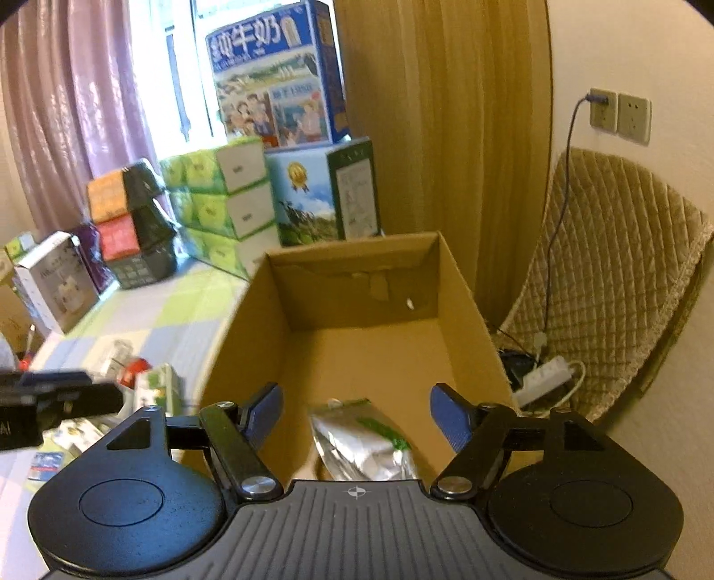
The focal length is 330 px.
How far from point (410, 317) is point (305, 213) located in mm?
278

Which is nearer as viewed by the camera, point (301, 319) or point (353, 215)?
point (301, 319)

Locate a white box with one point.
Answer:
[58, 280]

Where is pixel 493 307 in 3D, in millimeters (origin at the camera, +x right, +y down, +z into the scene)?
(414, -4, 950)

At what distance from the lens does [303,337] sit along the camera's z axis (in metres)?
0.450

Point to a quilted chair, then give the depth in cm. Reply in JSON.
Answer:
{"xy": [616, 276], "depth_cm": 47.6}

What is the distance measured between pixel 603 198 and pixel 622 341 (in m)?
0.269

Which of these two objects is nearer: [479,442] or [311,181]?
[479,442]

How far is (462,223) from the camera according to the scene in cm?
77.1

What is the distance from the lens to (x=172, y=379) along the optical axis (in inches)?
15.08

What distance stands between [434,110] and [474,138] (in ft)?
0.367

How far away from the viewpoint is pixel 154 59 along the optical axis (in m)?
1.145

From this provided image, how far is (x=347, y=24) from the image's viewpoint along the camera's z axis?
1.568 ft

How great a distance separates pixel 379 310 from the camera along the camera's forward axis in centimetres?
43.8

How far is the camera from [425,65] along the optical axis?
0.541 meters

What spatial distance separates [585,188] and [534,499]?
69.9 centimetres

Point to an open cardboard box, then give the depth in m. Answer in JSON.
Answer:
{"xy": [358, 284], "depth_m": 0.413}

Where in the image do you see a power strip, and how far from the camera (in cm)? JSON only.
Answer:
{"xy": [545, 375], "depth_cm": 61.3}

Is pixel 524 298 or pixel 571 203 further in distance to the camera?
pixel 524 298

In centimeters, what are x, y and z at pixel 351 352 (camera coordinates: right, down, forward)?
(-0.5, 5.5, 42.3)

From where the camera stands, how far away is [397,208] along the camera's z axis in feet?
2.395
